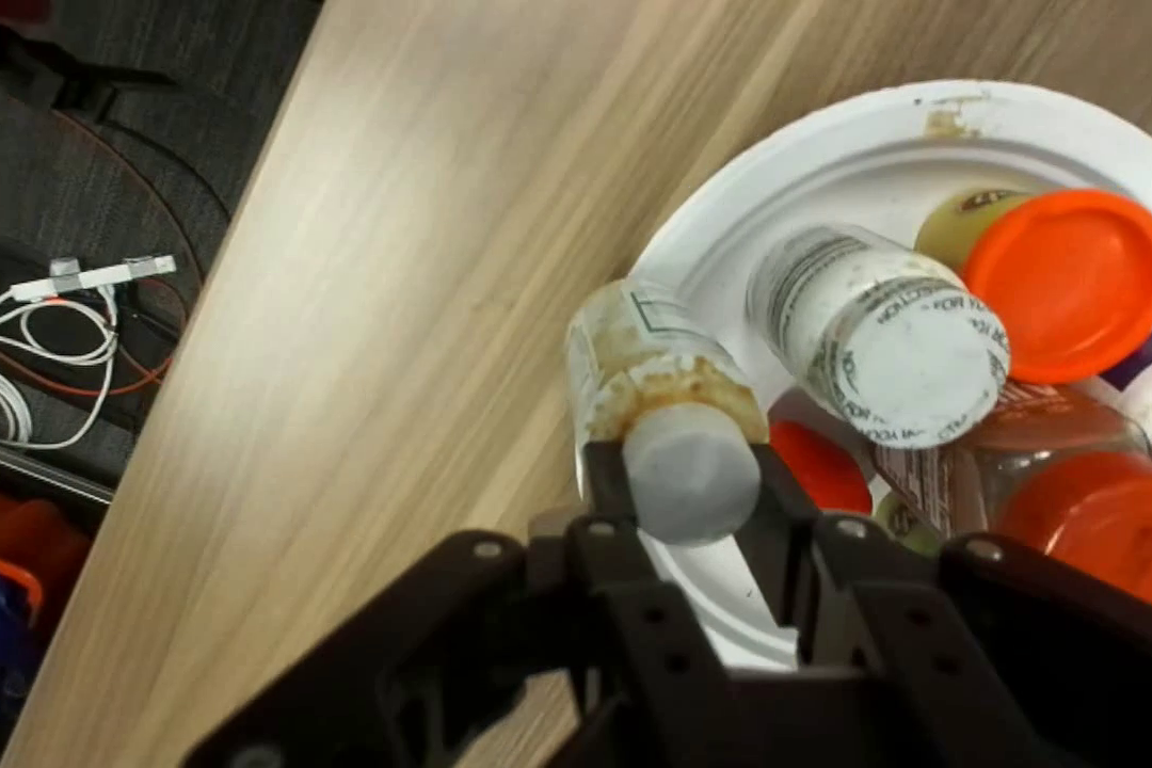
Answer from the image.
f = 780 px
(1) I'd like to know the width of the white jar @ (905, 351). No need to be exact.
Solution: roughly 4 cm
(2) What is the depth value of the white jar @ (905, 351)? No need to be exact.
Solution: roughly 18 cm
